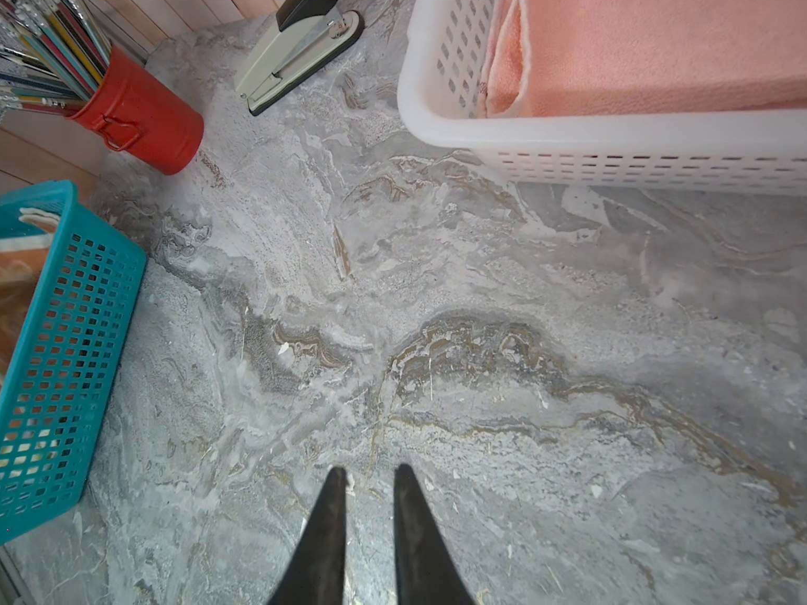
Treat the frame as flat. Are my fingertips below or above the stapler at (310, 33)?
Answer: The fingertips appear below the stapler at (310, 33) in the frame.
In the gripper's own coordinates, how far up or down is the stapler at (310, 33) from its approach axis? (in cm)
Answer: The gripper's vertical error to the stapler at (310, 33), expressed in its own frame, is 14.1 centimeters up.
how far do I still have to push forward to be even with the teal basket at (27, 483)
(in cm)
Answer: Approximately 16.2 centimeters.
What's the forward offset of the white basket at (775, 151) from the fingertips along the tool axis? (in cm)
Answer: It's 6.2 centimeters.
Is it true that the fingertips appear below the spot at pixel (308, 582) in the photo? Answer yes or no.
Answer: No.
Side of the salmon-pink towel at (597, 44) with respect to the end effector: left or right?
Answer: Right, judging by the image.
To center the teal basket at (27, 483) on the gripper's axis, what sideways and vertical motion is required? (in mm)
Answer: Go 324 millimeters to the left and 224 millimeters down.
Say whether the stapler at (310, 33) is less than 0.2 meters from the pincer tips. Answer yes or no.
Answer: no
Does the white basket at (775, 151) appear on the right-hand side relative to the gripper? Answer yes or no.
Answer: yes
